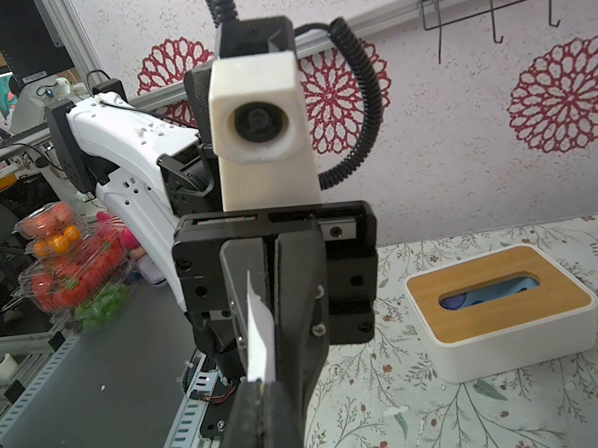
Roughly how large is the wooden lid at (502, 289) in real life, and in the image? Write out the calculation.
True size ≈ 17.1 cm
Edges: (421, 312), (563, 272)
Size in pixels = sqrt((563 - 421)^2 + (312 - 272)^2) = 148 px
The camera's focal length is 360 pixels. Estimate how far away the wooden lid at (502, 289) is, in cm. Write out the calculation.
Depth = focal length * true size / size in pixels = 360 * 17.1 / 148 = 41.6 cm
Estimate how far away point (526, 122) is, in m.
0.598
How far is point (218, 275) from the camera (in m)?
0.179
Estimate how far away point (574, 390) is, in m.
0.377
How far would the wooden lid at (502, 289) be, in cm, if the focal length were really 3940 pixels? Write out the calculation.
Depth = focal length * true size / size in pixels = 3940 * 17.1 / 148 = 455.2 cm
